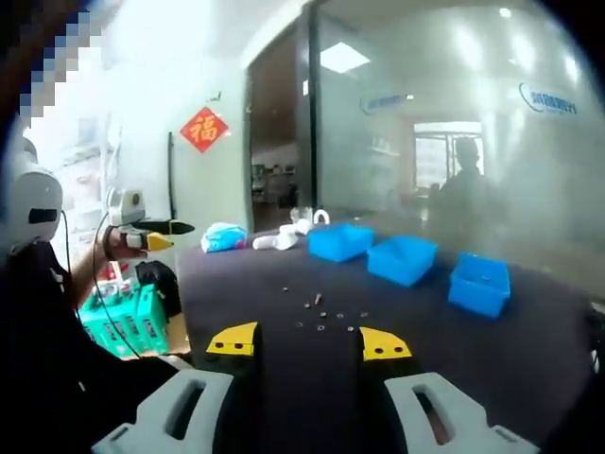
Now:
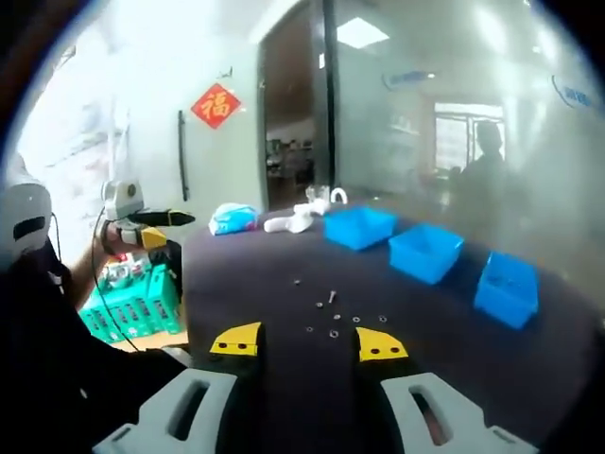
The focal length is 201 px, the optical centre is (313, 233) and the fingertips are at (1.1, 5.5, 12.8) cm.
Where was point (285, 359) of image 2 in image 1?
[281, 362]
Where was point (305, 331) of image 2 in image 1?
[295, 326]
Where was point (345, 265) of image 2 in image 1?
[328, 275]
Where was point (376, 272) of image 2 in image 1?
[357, 280]
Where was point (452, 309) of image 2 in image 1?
[428, 305]
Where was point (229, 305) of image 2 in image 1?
[224, 314]
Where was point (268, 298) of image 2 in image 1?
[261, 304]
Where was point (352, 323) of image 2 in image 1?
[336, 319]
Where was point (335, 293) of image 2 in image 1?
[320, 296]
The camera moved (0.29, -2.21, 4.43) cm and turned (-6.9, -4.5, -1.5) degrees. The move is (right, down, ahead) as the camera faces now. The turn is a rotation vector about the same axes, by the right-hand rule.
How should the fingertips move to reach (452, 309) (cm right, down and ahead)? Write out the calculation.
Match in image 1: (428, 305)
Lens distortion: too large to triangulate
Depth by eye ≈ 23.8 cm
Right of the camera ≈ 21.3 cm
Down from the camera ≈ 11.8 cm
Offset = (right, down, depth) − fingertips = (21.3, 11.8, 23.8) − (1.1, 5.5, 12.8) = (20.2, 6.3, 11.0) cm
Between the fingers? no
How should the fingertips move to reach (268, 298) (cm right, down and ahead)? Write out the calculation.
Match in image 1: (261, 304)
Lens distortion: small
Without the rotation = (261, 304) rotated by (6.9, 4.5, 1.5) degrees = (278, 276)
Disparity in y = 276 − 298 = -22 px
Pixels from centre = 276 − 233 = 43 px
Depth = (focal length × move down − pixels from centre × move ahead) / disparity = (201 × (-2.21) − 43 × 4.43) / (-22) = (-444.21 − 190.49) / (-22) = -634.7 / (-22) = 28.9 cm
Right of the camera ≈ -6.8 cm
Down from the camera ≈ 9.9 cm
Offset = (right, down, depth) − fingertips = (-6.8, 9.9, 28.9) − (1.1, 5.5, 12.8) = (-7.9, 4.4, 16.1) cm
Between the fingers? no
